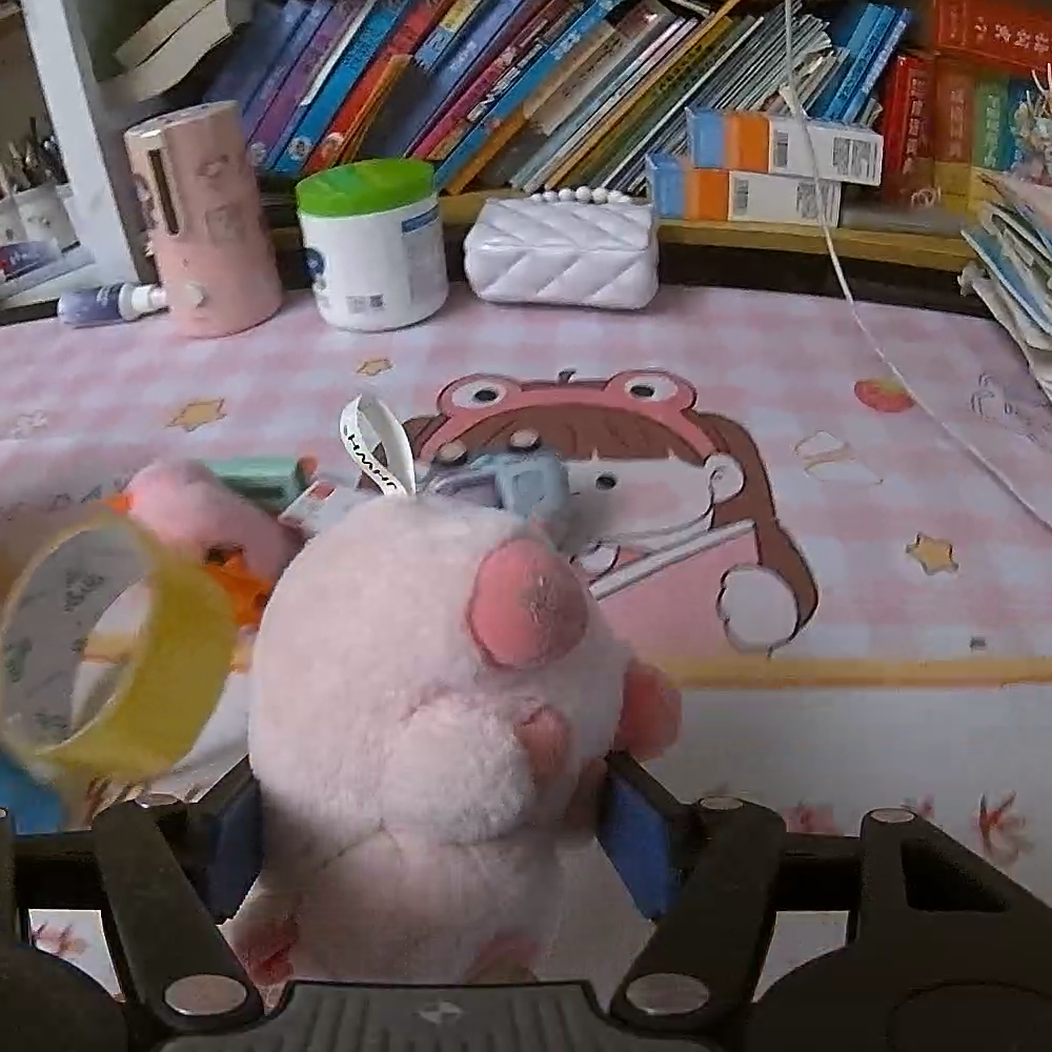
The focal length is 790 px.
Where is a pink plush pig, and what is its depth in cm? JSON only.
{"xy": [431, 702], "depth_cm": 11.2}
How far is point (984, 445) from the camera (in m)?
0.36
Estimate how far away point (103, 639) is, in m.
0.33
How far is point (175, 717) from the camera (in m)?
0.25
